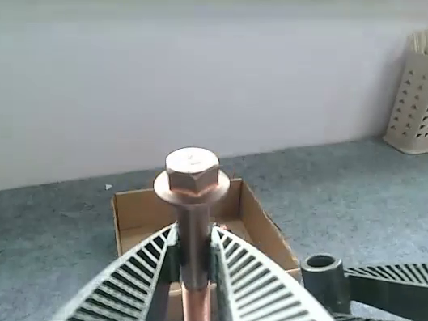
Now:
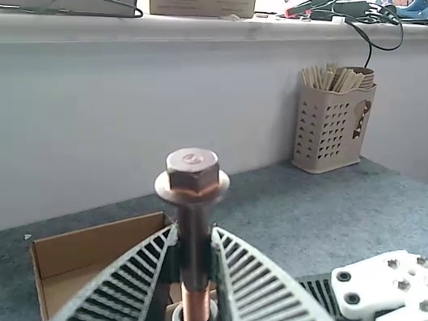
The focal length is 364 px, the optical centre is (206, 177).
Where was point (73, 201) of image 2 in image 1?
[152, 157]
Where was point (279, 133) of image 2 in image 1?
[374, 105]
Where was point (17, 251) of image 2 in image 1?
[98, 200]
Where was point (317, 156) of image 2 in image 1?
[416, 134]
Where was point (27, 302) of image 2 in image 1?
[106, 250]
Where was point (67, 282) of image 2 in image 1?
[142, 236]
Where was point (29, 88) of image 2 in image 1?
[120, 39]
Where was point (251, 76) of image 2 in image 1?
[352, 37]
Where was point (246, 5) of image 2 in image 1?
out of view
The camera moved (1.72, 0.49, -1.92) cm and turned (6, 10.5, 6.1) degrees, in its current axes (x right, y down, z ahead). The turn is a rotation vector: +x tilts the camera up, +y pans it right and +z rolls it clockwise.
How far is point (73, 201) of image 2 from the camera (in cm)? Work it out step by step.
Match in image 1: (152, 157)
Lens distortion: small
Without the rotation = (152, 157) rotated by (-6, -10.5, -6.1) degrees = (81, 205)
Parallax in x = 81 − 73 = 8 px, too small to triangulate
Depth by eye ≈ 52.7 cm
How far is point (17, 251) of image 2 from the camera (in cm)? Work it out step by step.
Match in image 1: (98, 200)
Lens distortion: small
Without the rotation = (98, 200) rotated by (-6, -10.5, -6.1) degrees = (24, 258)
Parallax in x = 24 − 17 = 7 px, too small to triangulate
Depth by eye ≈ 44.9 cm
